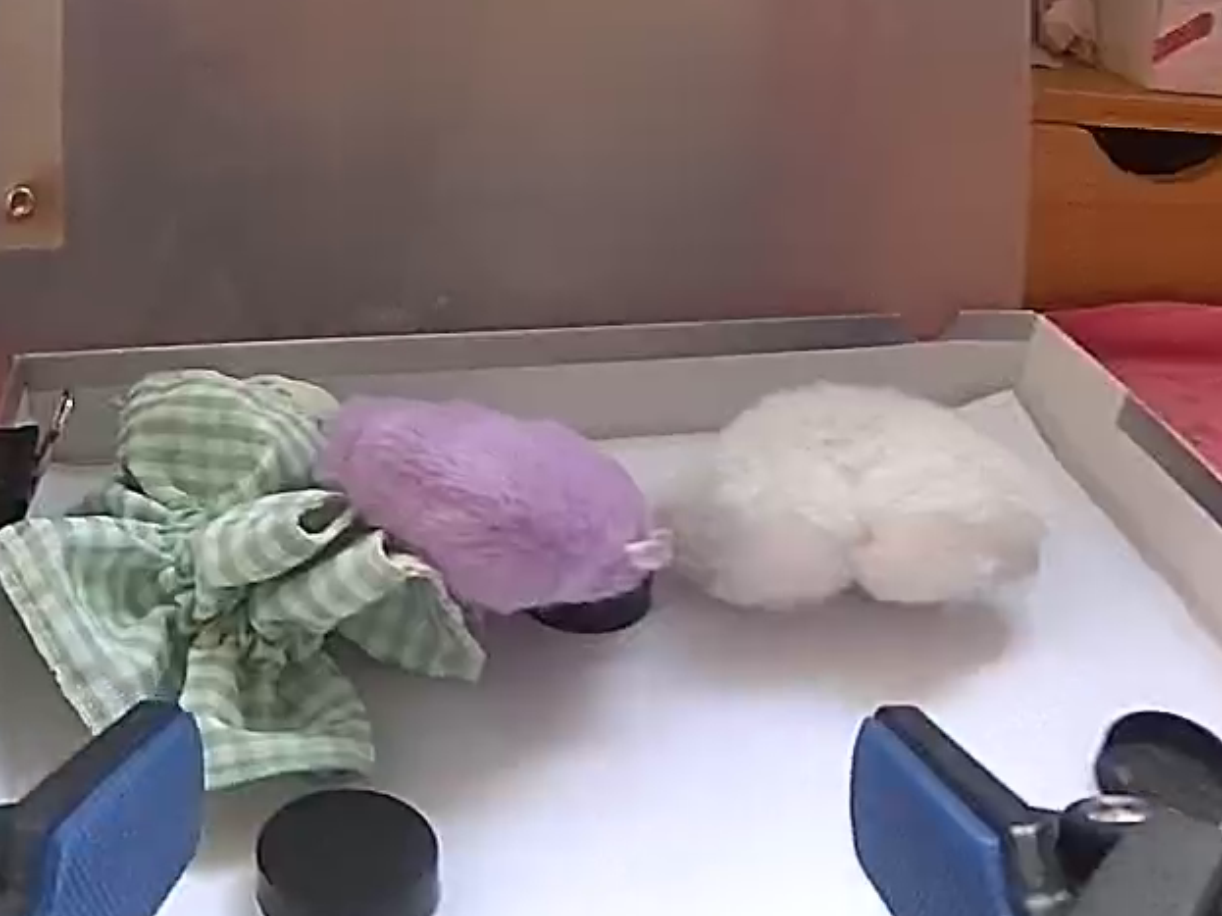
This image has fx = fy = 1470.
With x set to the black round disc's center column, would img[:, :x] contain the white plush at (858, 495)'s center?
No.

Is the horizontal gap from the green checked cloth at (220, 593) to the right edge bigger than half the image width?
Yes.

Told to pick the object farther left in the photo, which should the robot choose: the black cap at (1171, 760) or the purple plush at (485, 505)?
The purple plush.

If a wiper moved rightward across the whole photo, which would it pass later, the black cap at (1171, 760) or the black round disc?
The black cap.

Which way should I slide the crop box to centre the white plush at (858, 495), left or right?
Right.

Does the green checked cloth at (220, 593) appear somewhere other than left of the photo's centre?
No.

